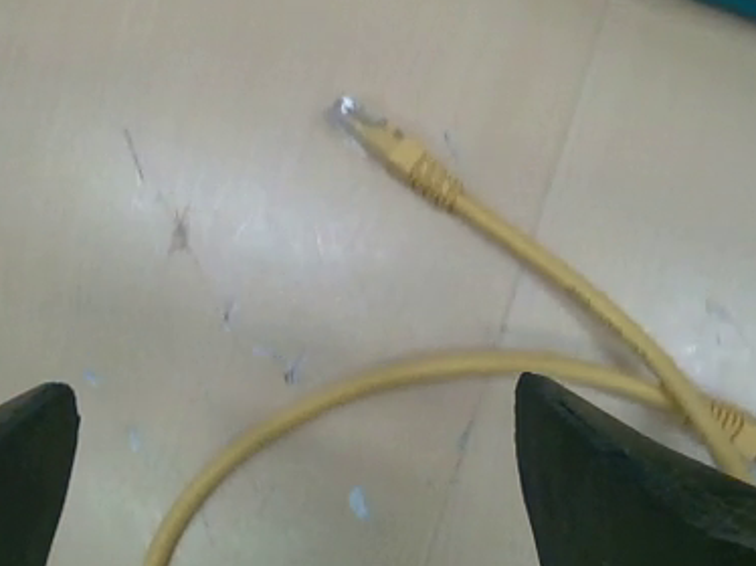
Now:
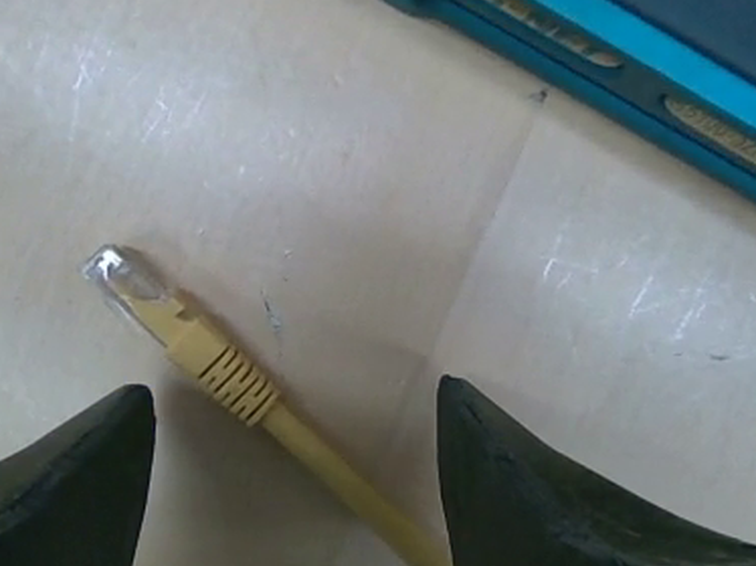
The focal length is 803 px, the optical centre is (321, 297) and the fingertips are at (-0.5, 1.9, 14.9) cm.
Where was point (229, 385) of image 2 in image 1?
[427, 180]
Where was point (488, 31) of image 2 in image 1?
out of view
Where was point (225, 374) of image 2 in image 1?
[425, 172]
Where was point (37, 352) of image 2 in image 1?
[292, 185]
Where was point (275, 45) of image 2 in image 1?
out of view
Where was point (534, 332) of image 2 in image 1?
[629, 139]
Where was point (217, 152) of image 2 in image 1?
[404, 42]
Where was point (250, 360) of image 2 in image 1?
[439, 168]
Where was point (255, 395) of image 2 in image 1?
[445, 186]
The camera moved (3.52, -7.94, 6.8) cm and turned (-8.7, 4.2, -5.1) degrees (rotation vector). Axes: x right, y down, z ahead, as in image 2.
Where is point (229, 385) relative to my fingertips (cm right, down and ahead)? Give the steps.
Match in image 1: (427, 180)
Lens distortion: small
With the camera's turn undone = (427, 180) rotated by (8.7, -4.2, 5.1) degrees = (386, 61)
Disparity in y = 61 − 385 = -324 px
Pixels from centre = 61 − 297 = -236 px
Depth = (focal length × move down − pixels from centre × move ahead) ÷ disparity = (803 × (-7.94) − (-236) × 6.8) ÷ (-324) = (-6375.82 − (-1604.8)) ÷ (-324) = -4771.02 ÷ (-324) = 14.7 cm
Right of the camera = (x − centre x) × depth ÷ focal length = (229 − 321) × 14.7 ÷ 803 = -1.7 cm
Down from the camera = (y − centre y) × depth ÷ focal length = (385 − 297) × 14.7 ÷ 803 = 1.6 cm
Offset = (right, down, depth) − fingertips = (-1.7, 1.6, 14.7) − (-0.5, 1.9, 14.9) = (-1.2, -0.3, -0.2) cm
Is that point where the fingertips would close? yes
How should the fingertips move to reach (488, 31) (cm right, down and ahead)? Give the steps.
Match in image 1: out of view, so can't triangulate
Depth by eye ≈ 14.0 cm
Right of the camera = (x − centre x) × depth ÷ focal length = (488 − 321) × 14.0 ÷ 803 = 2.9 cm
Down from the camera = (y − centre y) × depth ÷ focal length = (31 − 297) × 14.0 ÷ 803 = -4.6 cm
Offset = (right, down, depth) − fingertips = (2.9, -4.6, 14.0) − (-0.5, 1.9, 14.9) = (3.4, -6.5, -0.9) cm
Is that point where the fingertips would close? no
